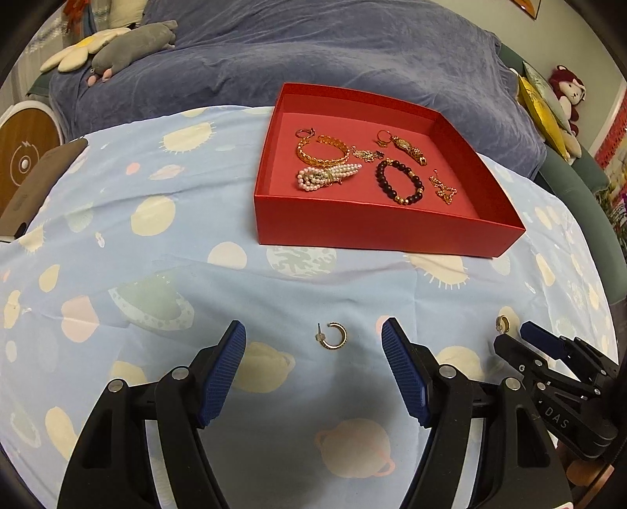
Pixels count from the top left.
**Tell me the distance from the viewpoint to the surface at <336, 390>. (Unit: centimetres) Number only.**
13.0

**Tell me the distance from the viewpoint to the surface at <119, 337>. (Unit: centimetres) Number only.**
11.9

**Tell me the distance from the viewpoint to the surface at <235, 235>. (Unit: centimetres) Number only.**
17.8

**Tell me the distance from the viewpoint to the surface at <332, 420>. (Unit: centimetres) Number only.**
12.0

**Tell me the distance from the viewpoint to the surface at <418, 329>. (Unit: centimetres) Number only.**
15.8

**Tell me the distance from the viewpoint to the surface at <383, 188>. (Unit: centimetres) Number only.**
23.0

